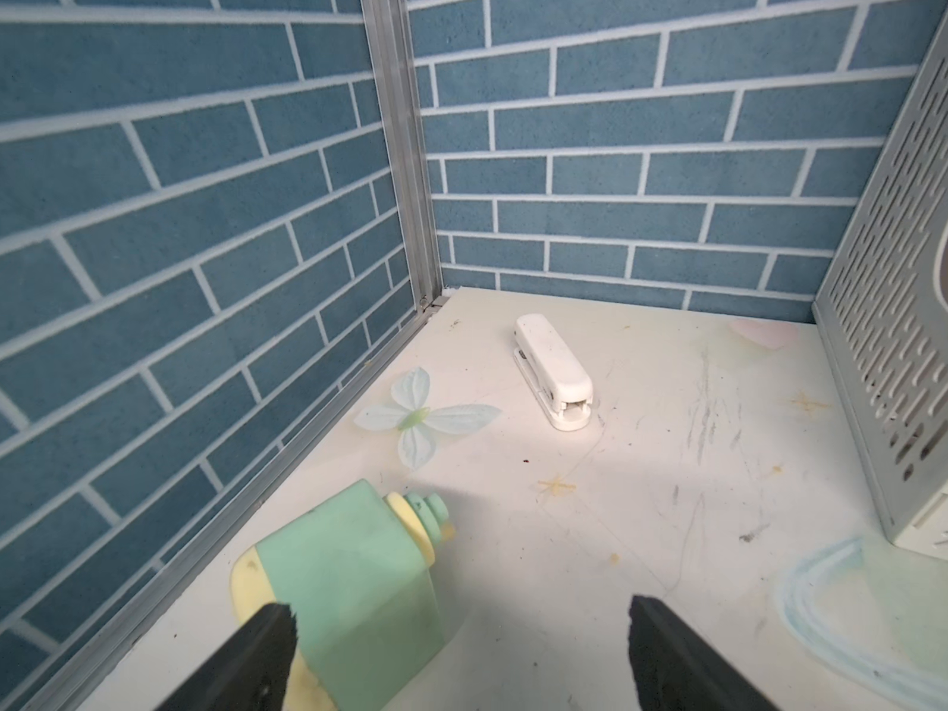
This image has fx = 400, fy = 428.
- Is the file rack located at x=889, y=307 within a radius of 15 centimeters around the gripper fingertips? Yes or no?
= no
